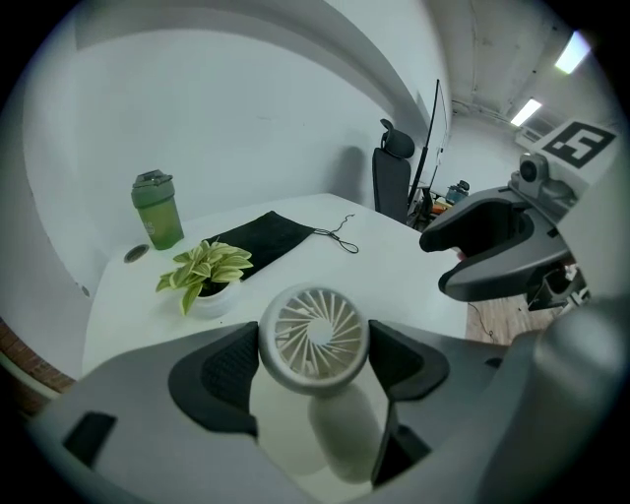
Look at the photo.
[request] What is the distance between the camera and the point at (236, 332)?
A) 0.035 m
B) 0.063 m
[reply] B)
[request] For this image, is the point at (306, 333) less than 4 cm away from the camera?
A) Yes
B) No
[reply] B)
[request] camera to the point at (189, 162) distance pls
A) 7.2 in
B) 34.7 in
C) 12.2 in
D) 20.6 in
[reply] C)
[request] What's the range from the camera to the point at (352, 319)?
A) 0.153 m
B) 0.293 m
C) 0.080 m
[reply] C)
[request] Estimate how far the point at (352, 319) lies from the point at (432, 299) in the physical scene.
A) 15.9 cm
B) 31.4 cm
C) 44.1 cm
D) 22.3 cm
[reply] D)
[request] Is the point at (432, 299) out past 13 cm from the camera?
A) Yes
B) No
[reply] A)
